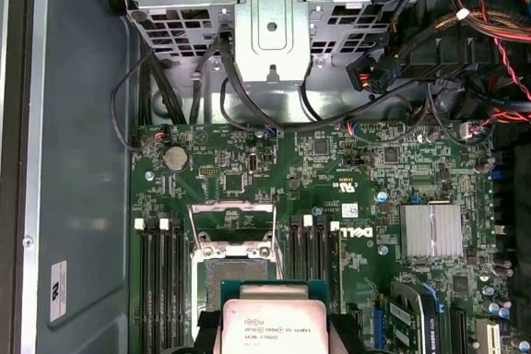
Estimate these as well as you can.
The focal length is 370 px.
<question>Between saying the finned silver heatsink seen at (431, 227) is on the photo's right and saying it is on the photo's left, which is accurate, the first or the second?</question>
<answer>the first</answer>
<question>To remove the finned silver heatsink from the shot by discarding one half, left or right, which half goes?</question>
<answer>right</answer>
